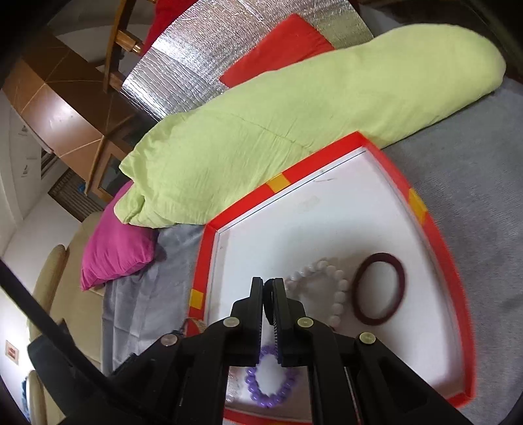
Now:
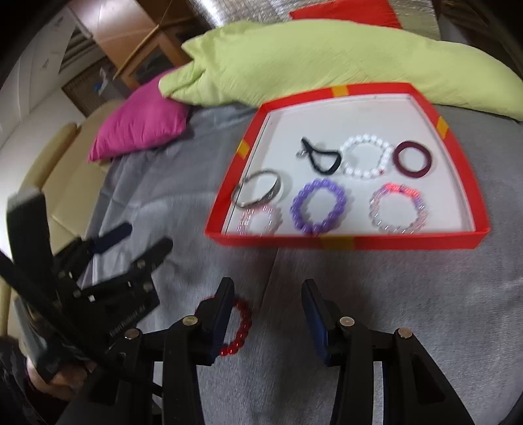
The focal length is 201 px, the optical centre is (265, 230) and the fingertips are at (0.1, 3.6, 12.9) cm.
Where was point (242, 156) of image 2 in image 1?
[197, 306]
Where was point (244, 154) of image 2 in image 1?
[198, 303]
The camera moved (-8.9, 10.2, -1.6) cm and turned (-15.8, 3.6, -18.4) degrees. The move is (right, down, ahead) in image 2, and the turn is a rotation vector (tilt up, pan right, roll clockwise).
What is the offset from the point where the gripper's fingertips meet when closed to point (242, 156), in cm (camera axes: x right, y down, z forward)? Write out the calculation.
Match in image 1: (197, 306)
Lens distortion: too large to triangulate
Depth ≈ 26.5 cm
Right of the camera ≈ -3.1 cm
Down from the camera ≈ -10.3 cm
From the fingertips = (right, down, depth) − fingertips = (-3.1, -10.3, 26.5) − (0.1, 3.6, 12.9) = (-3.2, -13.9, 13.6) cm
If I closed now, would that point be between the fingertips? no
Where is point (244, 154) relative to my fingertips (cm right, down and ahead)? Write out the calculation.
Match in image 1: (198, 303)
Lens distortion: too large to triangulate
Depth ≈ 26.8 cm
Right of the camera ≈ -2.9 cm
Down from the camera ≈ -10.7 cm
From the fingertips = (right, down, depth) − fingertips = (-2.9, -10.7, 26.8) − (0.1, 3.6, 12.9) = (-3.0, -14.3, 13.9) cm
If I closed now, would that point be between the fingertips? no
